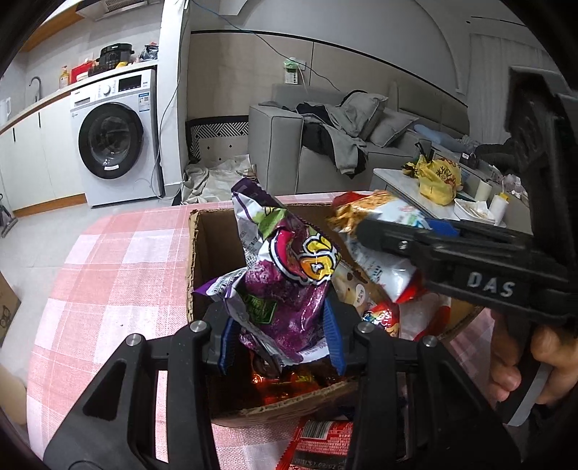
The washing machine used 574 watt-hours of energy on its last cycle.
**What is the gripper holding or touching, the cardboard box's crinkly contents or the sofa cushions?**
Contents

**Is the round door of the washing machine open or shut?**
Shut

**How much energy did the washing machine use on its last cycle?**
574 watt-hours

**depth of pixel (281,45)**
About 1713 mm.

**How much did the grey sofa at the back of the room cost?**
The photo can't tell us what the sofa cost.

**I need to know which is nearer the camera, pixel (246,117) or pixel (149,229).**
Pixel (149,229).

